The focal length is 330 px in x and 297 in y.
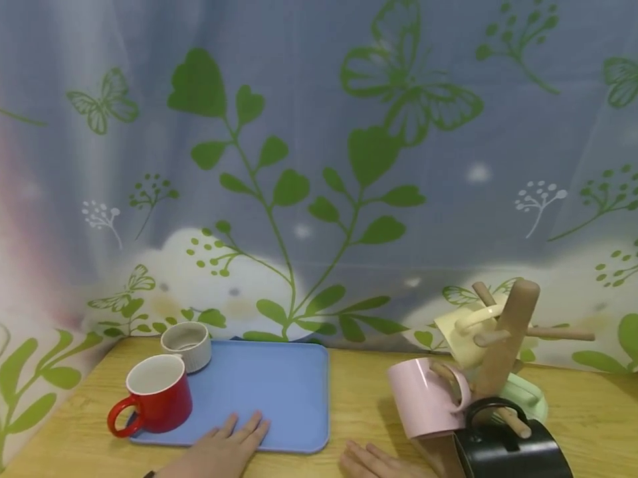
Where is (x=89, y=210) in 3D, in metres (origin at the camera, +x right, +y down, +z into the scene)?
(-0.313, -0.043, 0.443)

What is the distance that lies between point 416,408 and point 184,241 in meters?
0.429

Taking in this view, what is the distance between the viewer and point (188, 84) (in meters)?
0.388

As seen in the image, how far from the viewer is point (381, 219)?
1.546 feet

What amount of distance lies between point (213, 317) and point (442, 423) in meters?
0.412

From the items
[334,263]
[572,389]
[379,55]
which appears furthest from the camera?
[572,389]

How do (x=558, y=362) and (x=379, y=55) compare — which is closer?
(x=379, y=55)

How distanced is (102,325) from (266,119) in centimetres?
53.3

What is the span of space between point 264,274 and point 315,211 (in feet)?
0.517

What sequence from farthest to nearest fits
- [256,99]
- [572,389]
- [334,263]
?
1. [572,389]
2. [334,263]
3. [256,99]

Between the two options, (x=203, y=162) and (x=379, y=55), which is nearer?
(x=379, y=55)

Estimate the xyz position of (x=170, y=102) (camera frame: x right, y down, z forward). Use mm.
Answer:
(-177, -181, 392)

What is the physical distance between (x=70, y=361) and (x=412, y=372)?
0.544 m

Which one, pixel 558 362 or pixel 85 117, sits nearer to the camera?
pixel 85 117

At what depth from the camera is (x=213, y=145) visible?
434 mm

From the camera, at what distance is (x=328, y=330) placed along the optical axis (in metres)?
0.630

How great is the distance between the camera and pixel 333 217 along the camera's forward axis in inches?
18.56

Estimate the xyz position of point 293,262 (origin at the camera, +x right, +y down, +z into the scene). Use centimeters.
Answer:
(-4.0, 4.1, 52.0)

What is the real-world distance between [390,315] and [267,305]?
8.48 inches

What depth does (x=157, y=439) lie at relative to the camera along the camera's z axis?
18.20 inches

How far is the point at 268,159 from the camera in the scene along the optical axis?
0.436 m

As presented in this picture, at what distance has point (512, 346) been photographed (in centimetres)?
37.5

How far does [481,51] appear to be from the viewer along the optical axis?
1.176ft
